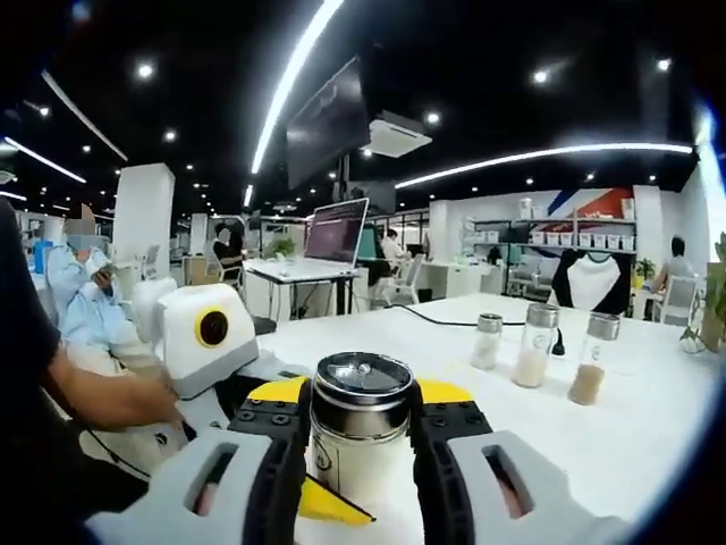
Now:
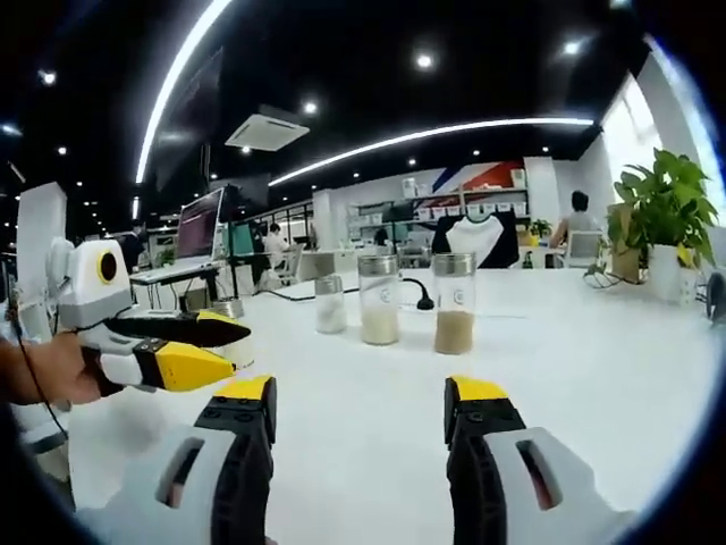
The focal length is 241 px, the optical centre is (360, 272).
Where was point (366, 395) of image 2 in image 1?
hidden
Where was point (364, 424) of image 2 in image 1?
hidden
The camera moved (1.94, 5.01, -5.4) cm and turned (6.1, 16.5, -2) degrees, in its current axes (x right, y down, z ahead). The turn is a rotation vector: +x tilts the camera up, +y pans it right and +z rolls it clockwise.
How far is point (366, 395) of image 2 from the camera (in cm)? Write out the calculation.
Match in image 1: hidden, so can't triangulate
Estimated depth ≈ 26.1 cm
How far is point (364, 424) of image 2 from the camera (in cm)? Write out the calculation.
Match in image 1: hidden, so can't triangulate
Estimated depth ≈ 19.8 cm
